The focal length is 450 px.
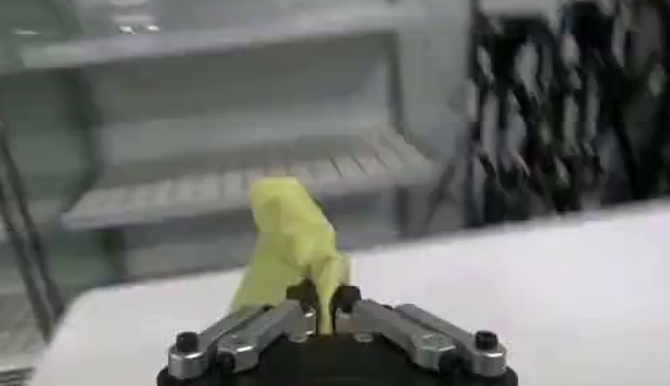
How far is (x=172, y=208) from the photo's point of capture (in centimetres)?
101.1

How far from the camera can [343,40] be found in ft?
4.416

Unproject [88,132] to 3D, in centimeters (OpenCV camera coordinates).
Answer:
(-71.5, -17.6, 124.2)

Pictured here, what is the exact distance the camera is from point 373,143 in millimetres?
1308

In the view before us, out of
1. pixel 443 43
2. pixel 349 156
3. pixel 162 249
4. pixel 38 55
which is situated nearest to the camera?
pixel 38 55

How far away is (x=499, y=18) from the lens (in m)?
1.211

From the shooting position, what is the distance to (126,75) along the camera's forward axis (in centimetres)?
124.2

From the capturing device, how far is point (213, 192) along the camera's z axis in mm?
1054

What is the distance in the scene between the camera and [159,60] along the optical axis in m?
1.249

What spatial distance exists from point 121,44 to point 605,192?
4.938 feet

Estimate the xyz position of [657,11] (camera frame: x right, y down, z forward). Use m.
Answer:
(0.927, -0.526, 1.373)

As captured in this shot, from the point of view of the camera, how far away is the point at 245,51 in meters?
1.295

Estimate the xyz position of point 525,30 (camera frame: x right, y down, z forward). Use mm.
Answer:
(462, -396, 1131)

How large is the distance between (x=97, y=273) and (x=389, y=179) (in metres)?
0.966

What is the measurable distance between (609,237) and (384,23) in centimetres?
62.5

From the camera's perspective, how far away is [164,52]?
2.977ft

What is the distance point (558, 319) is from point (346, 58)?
1.045 metres

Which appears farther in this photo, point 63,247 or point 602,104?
point 602,104

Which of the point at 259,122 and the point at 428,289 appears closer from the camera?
the point at 428,289

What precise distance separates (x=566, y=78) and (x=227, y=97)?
0.948 metres

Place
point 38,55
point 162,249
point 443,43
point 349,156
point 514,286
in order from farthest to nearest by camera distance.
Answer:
point 162,249
point 349,156
point 443,43
point 38,55
point 514,286

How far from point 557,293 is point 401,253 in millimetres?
189
